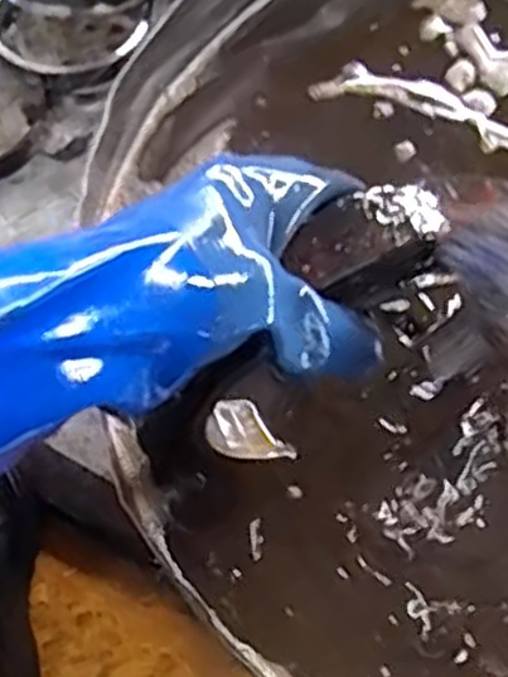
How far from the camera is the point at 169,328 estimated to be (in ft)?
1.08

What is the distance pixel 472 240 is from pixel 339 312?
6.4 centimetres

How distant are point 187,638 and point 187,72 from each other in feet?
1.60

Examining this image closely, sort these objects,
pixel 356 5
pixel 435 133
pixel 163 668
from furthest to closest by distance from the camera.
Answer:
pixel 163 668 → pixel 356 5 → pixel 435 133

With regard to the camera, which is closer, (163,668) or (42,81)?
(163,668)

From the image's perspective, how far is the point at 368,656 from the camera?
464 mm

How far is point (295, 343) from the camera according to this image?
1.138ft

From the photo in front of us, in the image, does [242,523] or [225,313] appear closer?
[225,313]

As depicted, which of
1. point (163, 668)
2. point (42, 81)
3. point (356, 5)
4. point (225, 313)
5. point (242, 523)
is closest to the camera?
point (225, 313)

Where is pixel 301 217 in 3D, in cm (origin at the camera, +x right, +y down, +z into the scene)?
(1.9, -5.0, 37.0)

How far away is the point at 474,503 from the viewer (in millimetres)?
495

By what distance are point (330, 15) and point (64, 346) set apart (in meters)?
0.45

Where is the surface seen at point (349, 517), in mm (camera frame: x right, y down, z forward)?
(52, 97, 491)

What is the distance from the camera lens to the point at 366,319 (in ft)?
1.26

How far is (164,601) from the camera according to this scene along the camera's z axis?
80.3cm

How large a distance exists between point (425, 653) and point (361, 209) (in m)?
0.24

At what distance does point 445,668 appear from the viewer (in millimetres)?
463

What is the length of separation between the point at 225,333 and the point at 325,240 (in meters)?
0.06

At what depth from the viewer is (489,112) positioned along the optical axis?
578 mm

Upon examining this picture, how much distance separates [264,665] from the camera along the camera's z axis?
46.3 cm

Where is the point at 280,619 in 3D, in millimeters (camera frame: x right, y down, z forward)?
(13, 148, 474)

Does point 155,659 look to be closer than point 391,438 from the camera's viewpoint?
No

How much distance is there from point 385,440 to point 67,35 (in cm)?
71.5
